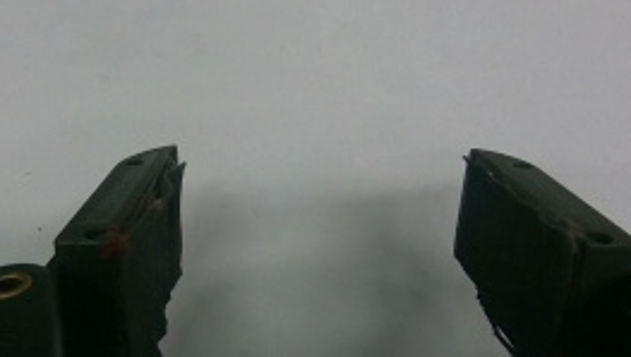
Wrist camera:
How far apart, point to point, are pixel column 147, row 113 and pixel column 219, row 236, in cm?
4.2 cm.

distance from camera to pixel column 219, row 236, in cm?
11.9 cm.

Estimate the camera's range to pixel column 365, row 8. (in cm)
16.4 cm.

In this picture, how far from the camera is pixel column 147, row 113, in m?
0.136 m.

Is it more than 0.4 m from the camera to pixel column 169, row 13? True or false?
False.

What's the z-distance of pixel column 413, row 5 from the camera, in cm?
16.6 cm.

